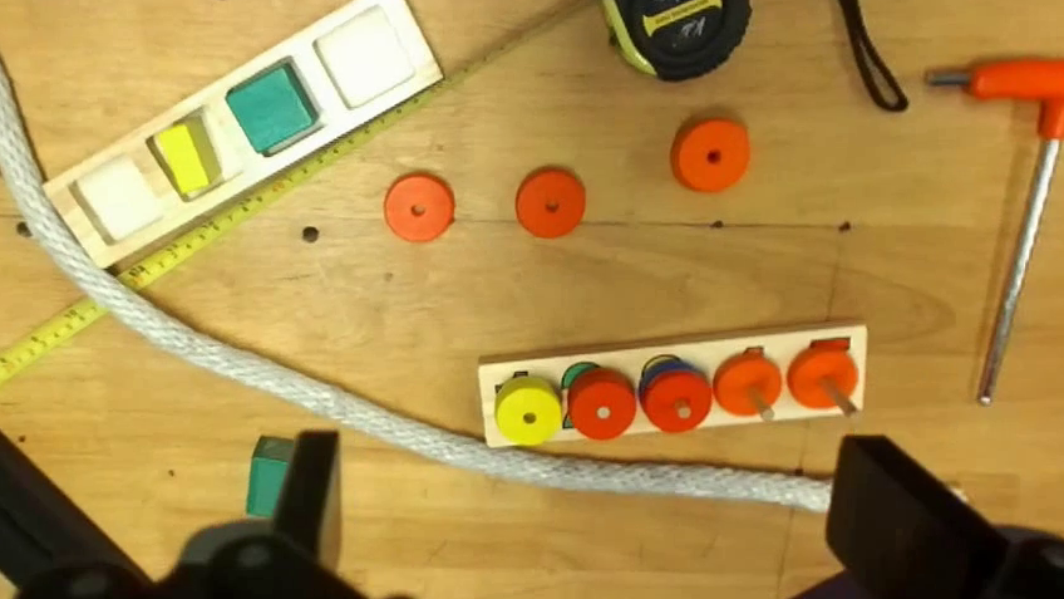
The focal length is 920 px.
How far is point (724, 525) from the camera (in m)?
0.57
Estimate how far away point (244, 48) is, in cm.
46.8
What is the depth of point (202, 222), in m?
0.50
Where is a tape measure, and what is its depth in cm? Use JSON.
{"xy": [685, 6], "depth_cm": 42.1}
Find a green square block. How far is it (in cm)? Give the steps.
Location: (274, 108)
Edges: (255, 75), (293, 143)
Span in pixels = √((293 − 255)² + (143 − 75)²) = 78 px
Physical span ≈ 3.7 cm
Depth = focal length × physical span ÷ span in pixels = 920 × 3.7 ÷ 78 = 43.6 cm
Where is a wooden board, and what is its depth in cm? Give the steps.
Location: (363, 55)
Edges: (72, 231), (418, 26)
Span in pixels = √((418 − 72)² + (231 − 26)²) = 402 px
Physical span ≈ 21.2 cm
Depth = focal length × physical span ÷ span in pixels = 920 × 21.2 ÷ 402 = 48.5 cm
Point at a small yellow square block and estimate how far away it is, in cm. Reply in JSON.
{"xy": [186, 157], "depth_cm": 46.6}
